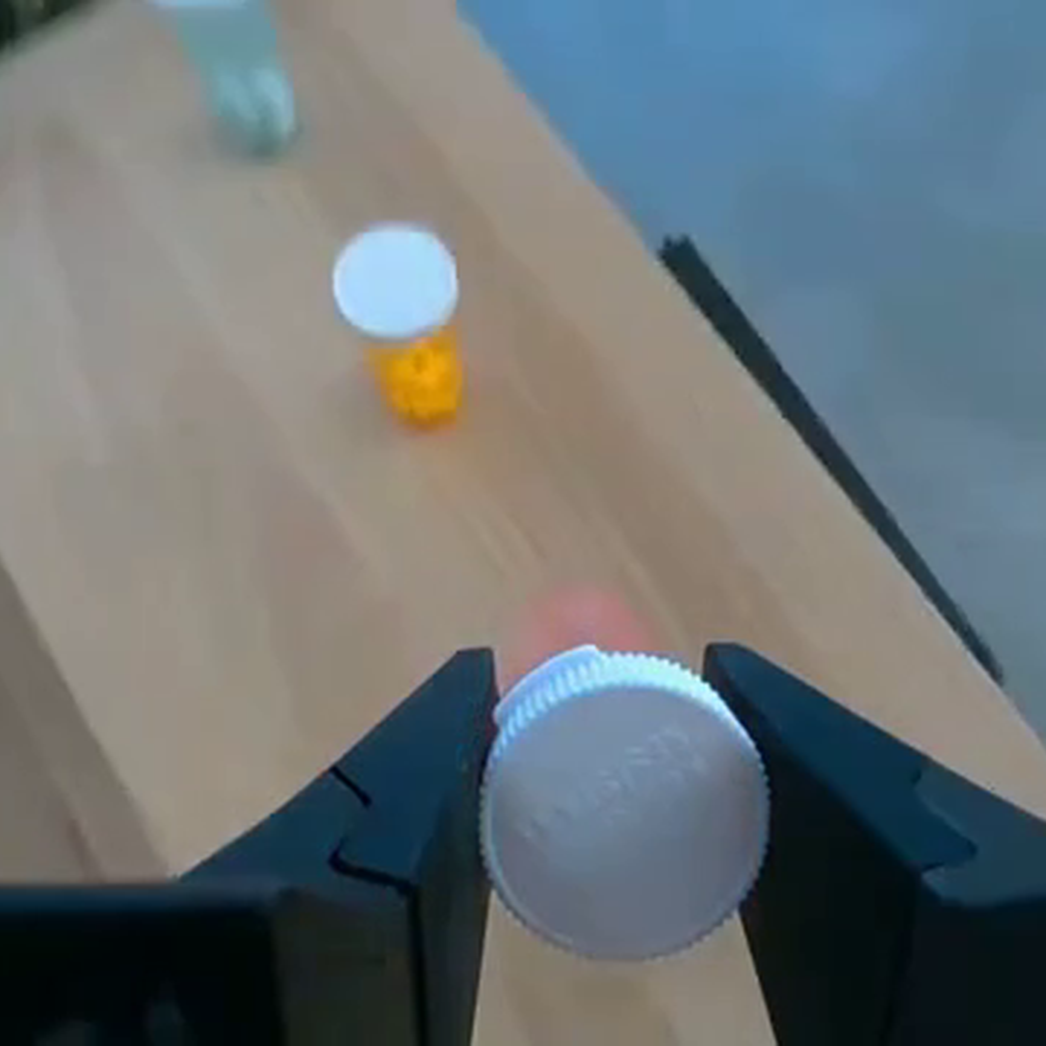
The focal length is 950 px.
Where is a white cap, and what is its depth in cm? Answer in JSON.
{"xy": [623, 815], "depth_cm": 8.4}
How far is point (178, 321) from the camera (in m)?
0.264
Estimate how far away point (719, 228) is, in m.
1.363
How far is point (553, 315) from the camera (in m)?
0.265
